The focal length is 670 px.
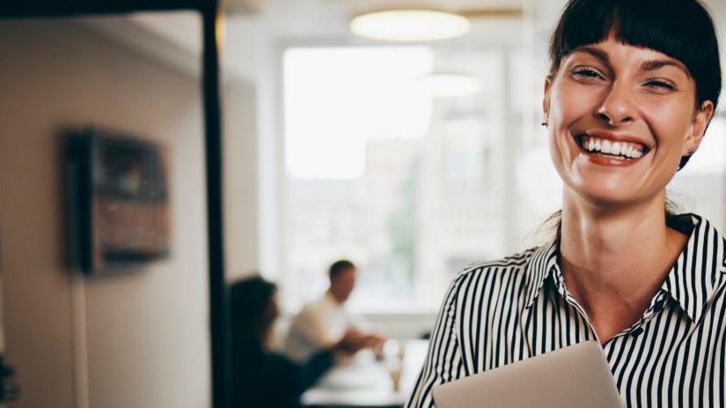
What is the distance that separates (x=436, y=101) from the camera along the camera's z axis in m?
4.86

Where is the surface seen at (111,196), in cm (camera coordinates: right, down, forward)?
(-116, -3, 316)

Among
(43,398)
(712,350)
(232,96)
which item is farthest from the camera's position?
(232,96)

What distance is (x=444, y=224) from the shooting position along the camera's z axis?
479 cm

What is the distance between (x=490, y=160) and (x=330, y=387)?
7.84 feet

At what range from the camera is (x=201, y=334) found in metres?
3.49

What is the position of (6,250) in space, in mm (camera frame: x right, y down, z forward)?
(-1446, 193, 2802)

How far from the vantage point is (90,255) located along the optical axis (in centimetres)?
302

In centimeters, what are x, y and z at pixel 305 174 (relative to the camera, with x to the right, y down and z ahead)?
(-40, -20, 480)

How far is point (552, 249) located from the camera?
0.94 meters

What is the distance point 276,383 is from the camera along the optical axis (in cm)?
302

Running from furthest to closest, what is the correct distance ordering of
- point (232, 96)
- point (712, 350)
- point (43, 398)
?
point (232, 96)
point (43, 398)
point (712, 350)

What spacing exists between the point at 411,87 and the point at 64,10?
103 inches

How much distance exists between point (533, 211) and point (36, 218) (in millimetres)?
2342

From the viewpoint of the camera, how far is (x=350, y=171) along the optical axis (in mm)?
4771

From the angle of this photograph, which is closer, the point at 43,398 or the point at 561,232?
the point at 561,232

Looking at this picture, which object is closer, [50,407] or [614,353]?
[614,353]

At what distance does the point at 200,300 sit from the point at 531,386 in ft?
9.73

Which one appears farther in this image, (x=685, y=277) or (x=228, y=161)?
(x=228, y=161)

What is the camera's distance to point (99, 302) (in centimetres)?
314

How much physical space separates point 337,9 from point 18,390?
8.34 feet

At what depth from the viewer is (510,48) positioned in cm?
452

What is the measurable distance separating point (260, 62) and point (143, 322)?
1.94m
